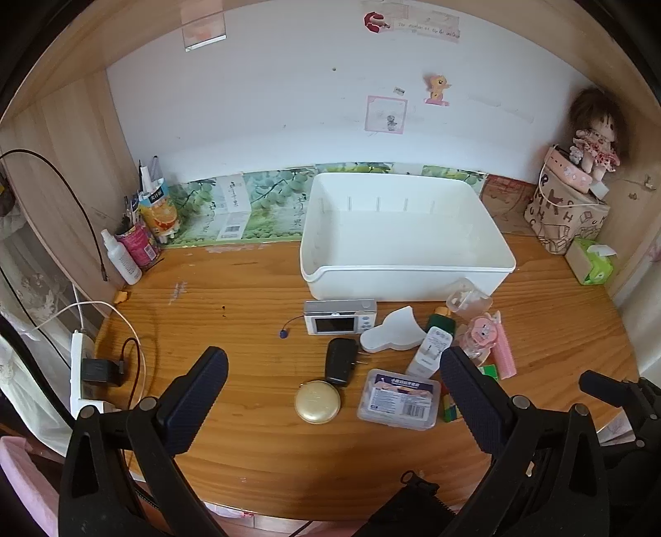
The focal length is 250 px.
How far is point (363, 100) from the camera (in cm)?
36.4
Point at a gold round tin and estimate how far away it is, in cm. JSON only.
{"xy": [317, 402], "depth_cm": 26.4}
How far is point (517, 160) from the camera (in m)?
0.412
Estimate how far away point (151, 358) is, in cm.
31.5
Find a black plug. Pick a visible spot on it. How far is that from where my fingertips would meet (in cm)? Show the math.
Where the fingertips would meet: at (330, 342), depth ≈ 13.1 cm
Black plug: at (341, 362), depth ≈ 29.1 cm
Ahead = object depth - fingertip depth = 29.1 - 13.1 = 16.0 cm
Right of the fingertips ≈ 1.2 cm
Down from the fingertips ≈ 6.8 cm
Distance = √(ahead² + right² + down²) = √(16.0² + 1.2² + 6.8²) = 17.4 cm
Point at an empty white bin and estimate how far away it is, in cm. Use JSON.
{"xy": [407, 271], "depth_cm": 30.5}
